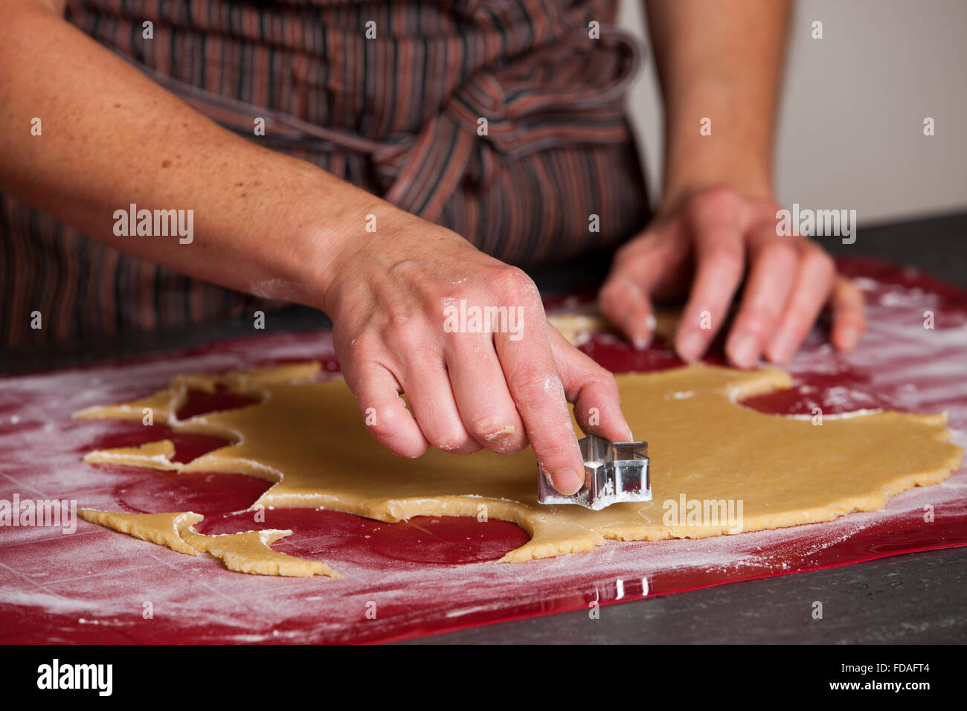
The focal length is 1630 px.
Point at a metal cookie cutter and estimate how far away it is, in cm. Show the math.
Pixel: (605, 475)
Endpoints: (538, 496), (649, 460)
Apparent size = √((649 − 538)² + (496 − 460)²) = 117 px
Physical size ≈ 4.6 cm
Distance from the camera = focal length × physical size / apparent size = 1630 × 4.6 / 117 = 64.1 cm
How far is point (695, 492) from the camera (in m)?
0.68
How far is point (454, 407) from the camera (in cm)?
62.6
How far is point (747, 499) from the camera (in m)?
0.67
